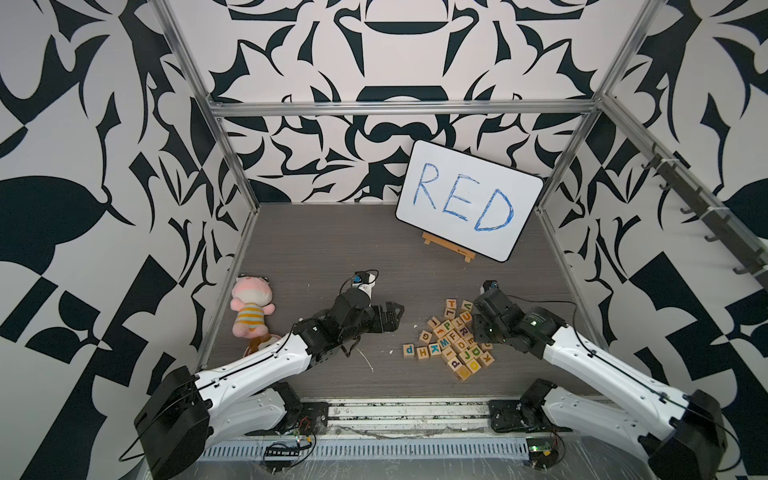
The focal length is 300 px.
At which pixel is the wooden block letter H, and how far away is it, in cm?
(422, 352), 83.4 cm
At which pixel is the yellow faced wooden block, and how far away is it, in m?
(462, 373), 0.803 m
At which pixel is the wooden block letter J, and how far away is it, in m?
(467, 355), 0.831 m
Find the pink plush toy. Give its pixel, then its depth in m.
(253, 295), 0.893 m
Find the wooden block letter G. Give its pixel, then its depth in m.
(425, 337), 0.859 m
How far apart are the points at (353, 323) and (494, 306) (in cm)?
28.9
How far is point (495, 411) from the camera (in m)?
0.760
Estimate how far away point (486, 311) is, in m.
0.632
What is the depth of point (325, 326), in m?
0.627
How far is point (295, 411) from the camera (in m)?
0.663
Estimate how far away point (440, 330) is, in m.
0.875
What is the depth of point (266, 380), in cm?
50.0
